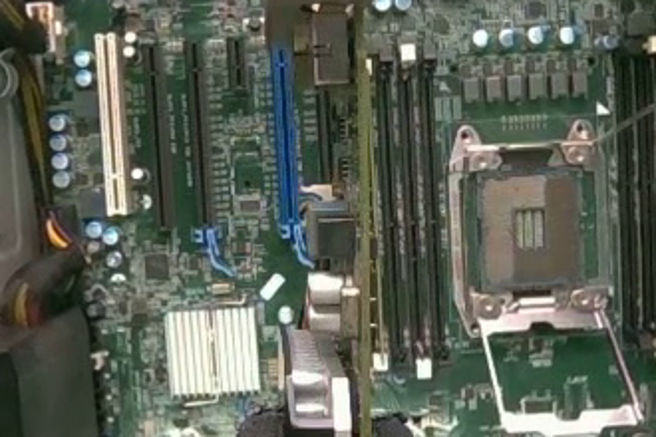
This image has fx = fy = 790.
Q: Give your best guess for how wide the CPU socket at (527, 265) is.
A: 7.5cm
